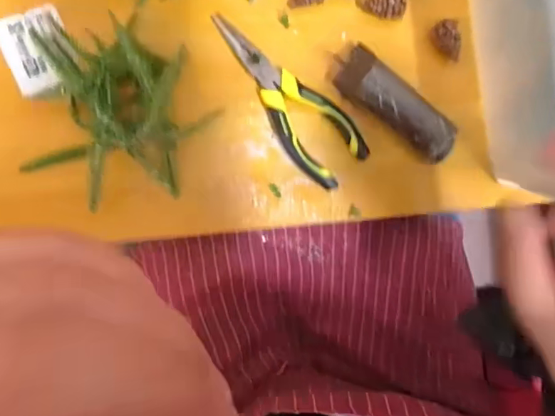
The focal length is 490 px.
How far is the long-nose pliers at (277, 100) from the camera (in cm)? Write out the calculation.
Edges: (215, 14), (363, 160)
Actual span across the view ≈ 16.7 cm
Span in the image = sqrt((363 - 215)^2 + (160 - 14)^2) = 208 px
Depth = focal length * actual span / span in the image = 490 * 16.7 / 208 = 39.3 cm
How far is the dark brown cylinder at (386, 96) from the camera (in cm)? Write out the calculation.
Edges: (336, 55), (449, 154)
Actual span across the view ≈ 12.2 cm
Span in the image = sqrt((449 - 336)^2 + (154 - 55)^2) = 150 px
Depth = focal length * actual span / span in the image = 490 * 12.2 / 150 = 39.9 cm
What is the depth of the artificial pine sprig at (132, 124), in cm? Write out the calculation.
Edges: (31, 29), (177, 196)
Actual span across the view ≈ 16.1 cm
Span in the image = sqrt((177 - 31)^2 + (196 - 29)^2) = 222 px
Depth = focal length * actual span / span in the image = 490 * 16.1 / 222 = 35.5 cm
